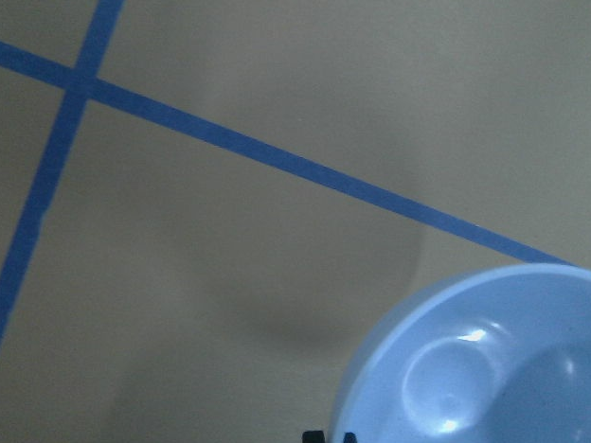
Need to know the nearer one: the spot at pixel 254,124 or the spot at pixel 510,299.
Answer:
The spot at pixel 510,299
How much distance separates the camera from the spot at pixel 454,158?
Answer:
25.7 cm
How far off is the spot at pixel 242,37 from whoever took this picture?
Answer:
21.6 cm
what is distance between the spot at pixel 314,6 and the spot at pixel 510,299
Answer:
16.9 cm
